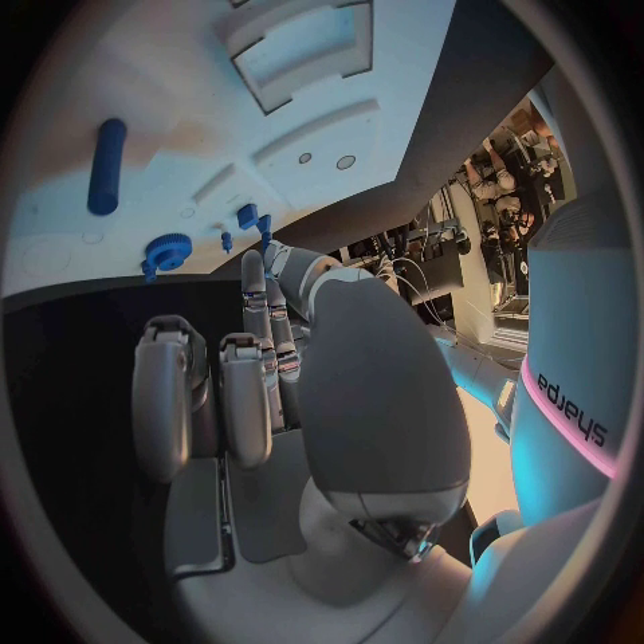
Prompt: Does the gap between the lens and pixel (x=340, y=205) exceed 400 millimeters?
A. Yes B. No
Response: B. No

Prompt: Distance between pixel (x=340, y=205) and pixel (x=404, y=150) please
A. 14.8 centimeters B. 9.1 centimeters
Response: A. 14.8 centimeters

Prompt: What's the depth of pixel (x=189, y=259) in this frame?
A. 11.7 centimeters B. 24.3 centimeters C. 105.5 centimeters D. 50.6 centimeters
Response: B. 24.3 centimeters

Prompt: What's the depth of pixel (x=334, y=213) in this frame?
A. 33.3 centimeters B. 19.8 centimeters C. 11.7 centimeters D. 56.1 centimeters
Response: A. 33.3 centimeters

